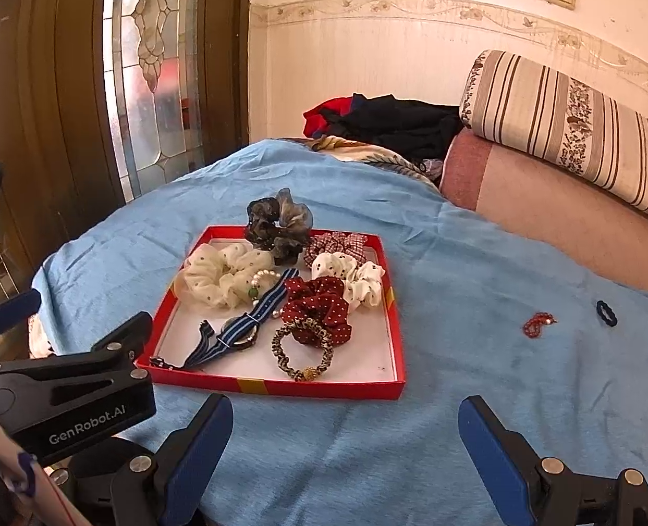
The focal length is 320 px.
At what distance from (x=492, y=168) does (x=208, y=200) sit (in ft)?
2.051

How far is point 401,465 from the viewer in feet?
0.738

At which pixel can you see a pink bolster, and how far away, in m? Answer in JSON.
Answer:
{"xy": [569, 210], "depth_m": 0.556}

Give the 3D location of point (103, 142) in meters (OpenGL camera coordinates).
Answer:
(-0.683, 0.401, -0.774)

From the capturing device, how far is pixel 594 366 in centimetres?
30.9

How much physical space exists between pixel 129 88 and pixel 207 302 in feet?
2.950

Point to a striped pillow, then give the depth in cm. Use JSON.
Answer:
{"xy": [596, 142], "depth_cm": 46.6}

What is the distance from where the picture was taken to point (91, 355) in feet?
0.347

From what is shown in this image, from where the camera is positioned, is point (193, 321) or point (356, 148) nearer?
point (193, 321)

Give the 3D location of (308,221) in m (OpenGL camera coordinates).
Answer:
(-0.021, 0.054, -0.415)

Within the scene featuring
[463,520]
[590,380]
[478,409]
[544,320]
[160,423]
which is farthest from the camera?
[544,320]

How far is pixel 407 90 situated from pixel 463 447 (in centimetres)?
102.5

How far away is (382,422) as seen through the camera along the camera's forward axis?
261 millimetres

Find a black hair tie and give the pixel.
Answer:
(607, 311)

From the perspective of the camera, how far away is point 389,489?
8.16 inches

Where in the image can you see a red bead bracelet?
(539, 322)

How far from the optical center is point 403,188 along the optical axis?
703mm

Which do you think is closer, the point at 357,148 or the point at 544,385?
the point at 544,385

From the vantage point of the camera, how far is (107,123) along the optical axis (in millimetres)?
758

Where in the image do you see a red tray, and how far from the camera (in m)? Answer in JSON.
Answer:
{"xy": [392, 325], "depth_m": 0.344}

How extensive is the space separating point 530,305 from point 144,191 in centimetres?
115.3

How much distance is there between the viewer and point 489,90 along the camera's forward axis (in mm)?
580

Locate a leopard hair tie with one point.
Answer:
[304,351]
